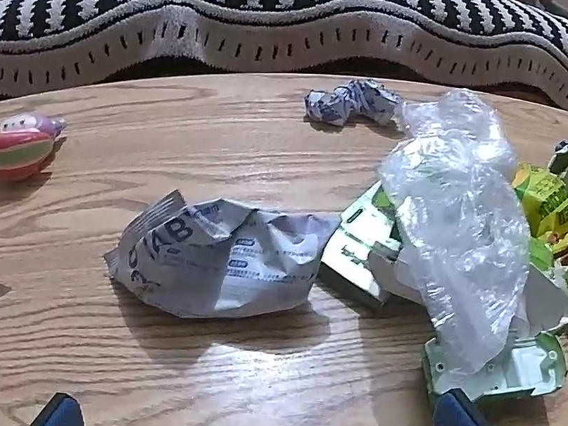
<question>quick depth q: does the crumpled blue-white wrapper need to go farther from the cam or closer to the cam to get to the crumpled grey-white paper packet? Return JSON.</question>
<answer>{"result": "closer"}</answer>
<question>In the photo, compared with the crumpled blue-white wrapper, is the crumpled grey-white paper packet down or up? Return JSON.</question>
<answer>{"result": "down"}</answer>
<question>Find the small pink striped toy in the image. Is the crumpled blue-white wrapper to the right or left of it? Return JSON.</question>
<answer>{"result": "right"}</answer>
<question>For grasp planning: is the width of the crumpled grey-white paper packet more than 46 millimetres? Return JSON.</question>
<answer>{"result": true}</answer>
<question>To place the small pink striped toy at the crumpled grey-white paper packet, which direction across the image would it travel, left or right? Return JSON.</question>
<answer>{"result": "right"}</answer>
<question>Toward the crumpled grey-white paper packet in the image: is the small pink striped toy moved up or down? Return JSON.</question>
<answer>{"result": "down"}</answer>
